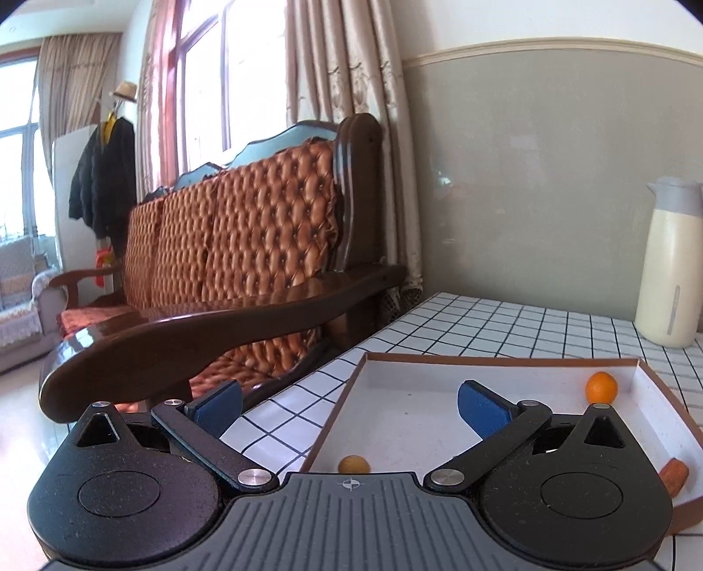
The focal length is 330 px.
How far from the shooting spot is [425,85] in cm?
62.5

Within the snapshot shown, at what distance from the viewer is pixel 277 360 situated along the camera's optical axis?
725 mm

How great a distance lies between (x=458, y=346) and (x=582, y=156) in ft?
1.492

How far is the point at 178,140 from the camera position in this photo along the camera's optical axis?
5.183ft

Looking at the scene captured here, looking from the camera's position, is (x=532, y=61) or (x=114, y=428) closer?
(x=114, y=428)

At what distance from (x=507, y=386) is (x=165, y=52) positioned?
2341mm

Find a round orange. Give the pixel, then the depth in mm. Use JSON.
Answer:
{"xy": [601, 387], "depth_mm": 263}

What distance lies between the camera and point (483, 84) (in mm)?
547

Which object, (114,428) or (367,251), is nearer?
(114,428)

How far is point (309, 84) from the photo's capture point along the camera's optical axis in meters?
0.699

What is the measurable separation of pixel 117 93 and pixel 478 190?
232.0cm

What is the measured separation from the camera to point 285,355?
705mm

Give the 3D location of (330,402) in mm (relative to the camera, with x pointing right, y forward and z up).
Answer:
(-24, 351, -109)

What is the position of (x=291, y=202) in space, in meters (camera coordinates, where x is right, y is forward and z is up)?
(-0.133, 0.694, 0.224)

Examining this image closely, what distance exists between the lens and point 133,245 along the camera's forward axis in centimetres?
144.8

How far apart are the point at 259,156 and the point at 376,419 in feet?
2.575

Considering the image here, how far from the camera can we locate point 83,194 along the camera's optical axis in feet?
5.011

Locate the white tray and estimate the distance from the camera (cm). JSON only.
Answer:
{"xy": [505, 374], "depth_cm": 32.0}

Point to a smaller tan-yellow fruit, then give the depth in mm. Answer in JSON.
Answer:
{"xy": [353, 464], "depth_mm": 233}

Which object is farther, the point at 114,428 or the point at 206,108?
the point at 206,108
